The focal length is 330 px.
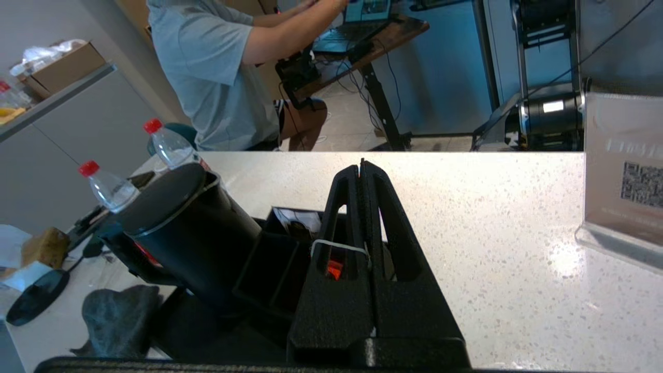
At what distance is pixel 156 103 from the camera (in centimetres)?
237.7

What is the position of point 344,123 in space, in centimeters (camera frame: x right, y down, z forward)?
(7.6, -45.7, 234.9)

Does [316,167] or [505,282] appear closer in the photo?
[505,282]

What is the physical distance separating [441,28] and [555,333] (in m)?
1.445

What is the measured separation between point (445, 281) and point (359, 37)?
1111 mm

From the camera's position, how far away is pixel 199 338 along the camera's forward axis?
46.8 cm

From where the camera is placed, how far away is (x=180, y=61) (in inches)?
40.10

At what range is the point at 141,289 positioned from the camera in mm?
573

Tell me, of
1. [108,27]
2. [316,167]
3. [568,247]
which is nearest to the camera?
[568,247]

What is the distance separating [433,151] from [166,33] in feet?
4.314

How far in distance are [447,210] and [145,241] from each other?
0.371 meters

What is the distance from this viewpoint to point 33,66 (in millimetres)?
1820

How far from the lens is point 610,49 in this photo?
1168 mm

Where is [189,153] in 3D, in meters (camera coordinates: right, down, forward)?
(-0.304, -0.074, 0.701)

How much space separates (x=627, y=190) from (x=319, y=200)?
15.96 inches

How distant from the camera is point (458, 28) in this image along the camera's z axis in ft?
4.618

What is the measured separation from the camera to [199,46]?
981 mm

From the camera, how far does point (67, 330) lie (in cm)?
63.5

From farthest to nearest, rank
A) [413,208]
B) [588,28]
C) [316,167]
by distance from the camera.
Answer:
[588,28], [316,167], [413,208]

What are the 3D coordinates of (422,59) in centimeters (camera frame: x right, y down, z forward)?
(42.2, -61.5, 158.9)

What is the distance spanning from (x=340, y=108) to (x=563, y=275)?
230.3 cm

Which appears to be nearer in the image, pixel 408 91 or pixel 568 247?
pixel 568 247

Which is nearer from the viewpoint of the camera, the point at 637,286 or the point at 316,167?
the point at 637,286
